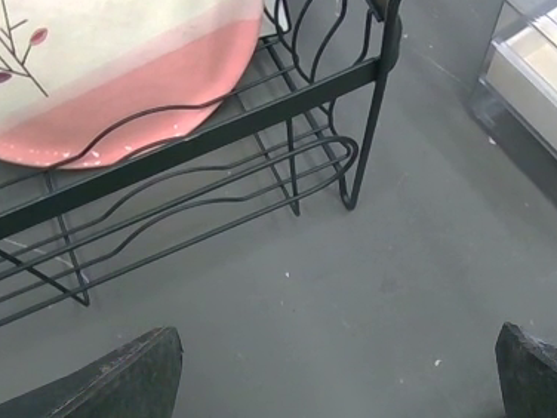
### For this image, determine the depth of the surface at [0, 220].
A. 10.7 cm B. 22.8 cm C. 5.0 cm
B

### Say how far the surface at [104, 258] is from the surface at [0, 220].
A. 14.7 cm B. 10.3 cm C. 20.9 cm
A

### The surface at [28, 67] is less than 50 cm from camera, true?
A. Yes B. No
A

